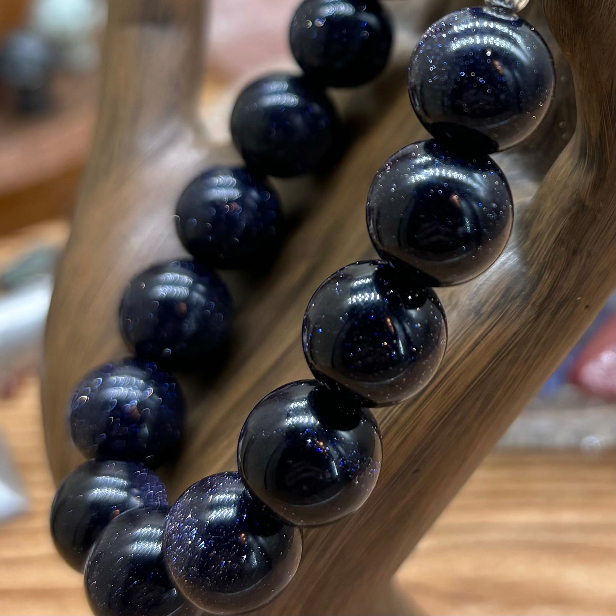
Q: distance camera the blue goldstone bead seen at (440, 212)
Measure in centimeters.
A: 9.4 centimeters
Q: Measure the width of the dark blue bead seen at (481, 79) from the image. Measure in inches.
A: 0.5 inches
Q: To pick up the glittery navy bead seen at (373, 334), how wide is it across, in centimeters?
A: 1.2 centimeters
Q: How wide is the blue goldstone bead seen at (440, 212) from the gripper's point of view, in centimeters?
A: 1.2 centimeters
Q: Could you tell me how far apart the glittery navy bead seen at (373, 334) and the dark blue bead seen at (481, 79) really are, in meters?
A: 0.023 meters
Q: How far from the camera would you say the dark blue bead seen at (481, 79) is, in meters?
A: 0.094 meters
